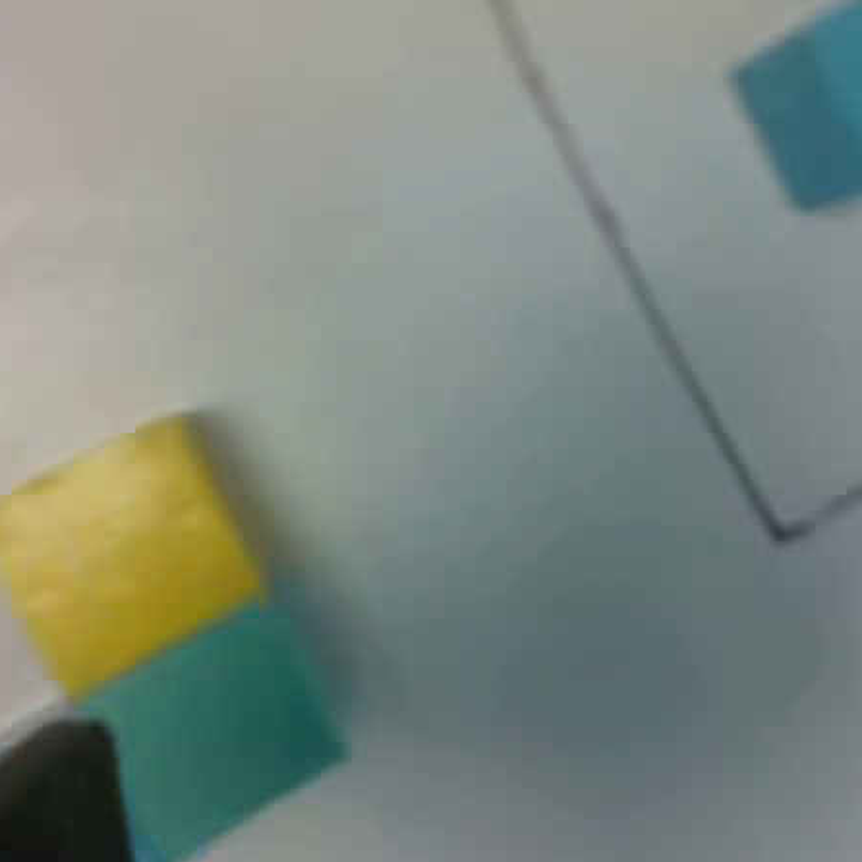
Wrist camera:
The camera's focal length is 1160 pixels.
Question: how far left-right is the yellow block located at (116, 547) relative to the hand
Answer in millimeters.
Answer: left by 80 millimeters

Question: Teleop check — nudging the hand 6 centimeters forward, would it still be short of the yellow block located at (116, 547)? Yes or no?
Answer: yes

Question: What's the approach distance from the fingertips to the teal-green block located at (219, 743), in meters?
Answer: 0.089 meters

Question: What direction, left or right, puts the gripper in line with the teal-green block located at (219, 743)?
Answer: left

